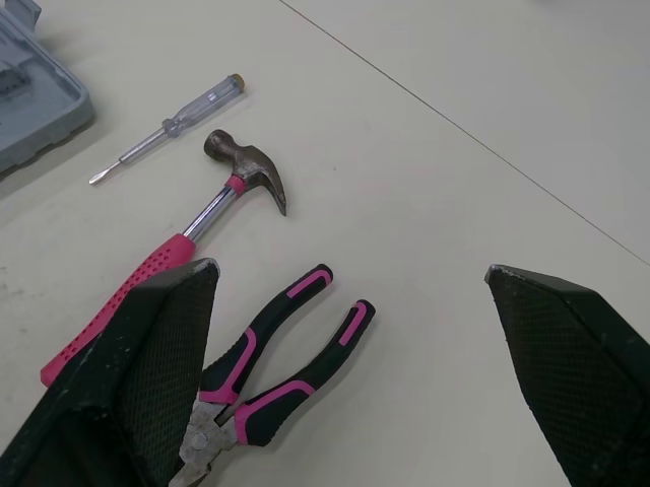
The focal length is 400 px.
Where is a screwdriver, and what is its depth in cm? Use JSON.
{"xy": [231, 86], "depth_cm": 29.6}
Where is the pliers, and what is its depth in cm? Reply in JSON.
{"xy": [213, 431], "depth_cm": 19.6}
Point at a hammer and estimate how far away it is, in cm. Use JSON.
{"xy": [254, 169], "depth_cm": 25.9}
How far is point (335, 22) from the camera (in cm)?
35.6
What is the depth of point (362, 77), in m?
0.328
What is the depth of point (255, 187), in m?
0.267
